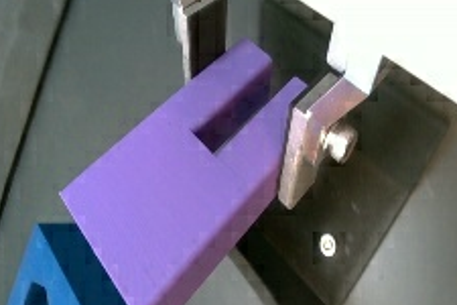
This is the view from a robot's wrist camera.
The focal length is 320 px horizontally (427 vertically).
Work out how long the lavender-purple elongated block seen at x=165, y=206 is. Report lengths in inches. I'd guess 4.2 inches.
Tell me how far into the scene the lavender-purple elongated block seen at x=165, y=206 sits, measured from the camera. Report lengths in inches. Around 4.8 inches.
